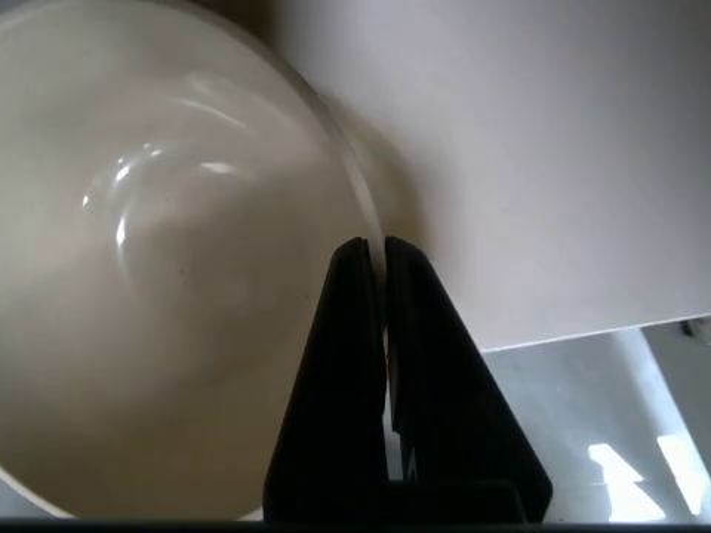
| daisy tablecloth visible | No. |
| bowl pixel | <122, 267> |
